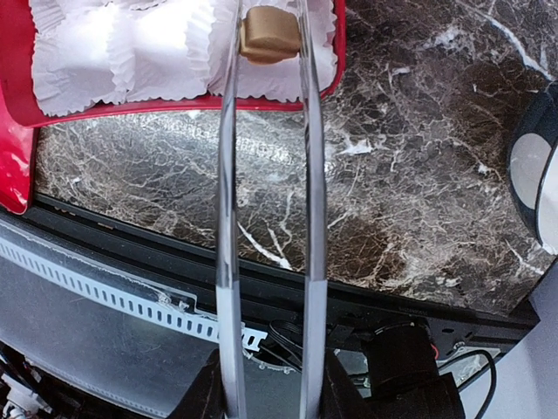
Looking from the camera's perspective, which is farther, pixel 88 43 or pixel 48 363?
pixel 48 363

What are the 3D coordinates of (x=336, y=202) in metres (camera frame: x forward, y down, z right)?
(0.199, -0.005, 0.044)

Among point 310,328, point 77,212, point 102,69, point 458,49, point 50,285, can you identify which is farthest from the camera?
point 50,285

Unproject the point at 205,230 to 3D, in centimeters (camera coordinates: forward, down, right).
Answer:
(22.1, 1.5, -4.9)

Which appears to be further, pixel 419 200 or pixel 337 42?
pixel 419 200

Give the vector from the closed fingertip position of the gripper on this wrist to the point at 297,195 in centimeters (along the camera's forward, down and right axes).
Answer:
(10.6, -6.2, 1.8)

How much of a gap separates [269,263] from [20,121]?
0.663ft

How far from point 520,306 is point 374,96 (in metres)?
0.30

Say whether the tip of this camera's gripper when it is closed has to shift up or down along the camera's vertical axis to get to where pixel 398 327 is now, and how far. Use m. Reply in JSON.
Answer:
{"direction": "down", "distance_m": 0.051}

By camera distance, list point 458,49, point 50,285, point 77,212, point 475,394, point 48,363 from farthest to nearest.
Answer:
point 48,363 > point 475,394 > point 50,285 > point 77,212 > point 458,49

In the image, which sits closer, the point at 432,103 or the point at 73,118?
the point at 73,118

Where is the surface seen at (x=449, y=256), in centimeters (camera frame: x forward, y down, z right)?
(21.5, 3.8, 14.7)

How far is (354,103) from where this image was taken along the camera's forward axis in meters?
0.16

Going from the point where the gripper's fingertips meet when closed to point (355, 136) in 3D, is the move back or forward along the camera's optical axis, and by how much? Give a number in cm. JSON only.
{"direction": "forward", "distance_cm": 8.1}

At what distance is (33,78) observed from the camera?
0.14 metres

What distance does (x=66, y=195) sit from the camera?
218mm

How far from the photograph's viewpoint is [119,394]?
45.1 cm

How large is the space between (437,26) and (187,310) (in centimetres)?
30.3

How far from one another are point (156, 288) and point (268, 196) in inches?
5.76

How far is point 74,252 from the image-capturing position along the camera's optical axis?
25.1 cm

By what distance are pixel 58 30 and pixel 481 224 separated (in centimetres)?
33.0

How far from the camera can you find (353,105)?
16.4 centimetres

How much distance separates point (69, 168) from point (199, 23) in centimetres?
16.2

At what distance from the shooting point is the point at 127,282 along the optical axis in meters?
0.26

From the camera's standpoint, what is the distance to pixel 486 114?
154 millimetres

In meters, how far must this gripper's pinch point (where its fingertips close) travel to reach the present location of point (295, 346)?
0.20

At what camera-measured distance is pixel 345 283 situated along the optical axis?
0.24 metres
